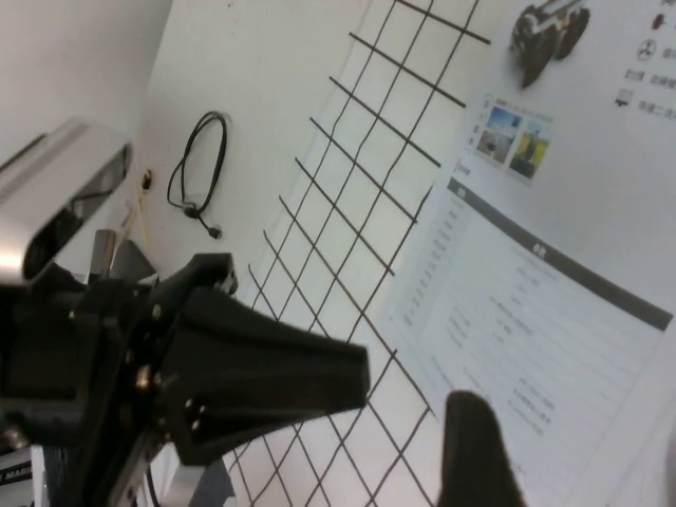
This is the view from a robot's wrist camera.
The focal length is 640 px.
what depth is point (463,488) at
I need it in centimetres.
Somewhere near 8.3 centimetres.
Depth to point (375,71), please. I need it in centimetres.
Its depth is about 51.9 centimetres.
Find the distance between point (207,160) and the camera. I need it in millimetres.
Roughly 819 millimetres from the viewpoint.
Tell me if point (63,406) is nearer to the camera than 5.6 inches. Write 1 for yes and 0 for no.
0
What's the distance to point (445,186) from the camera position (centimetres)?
42.0 centimetres from the camera.
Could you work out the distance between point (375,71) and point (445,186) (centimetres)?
Just about 15.0 centimetres.
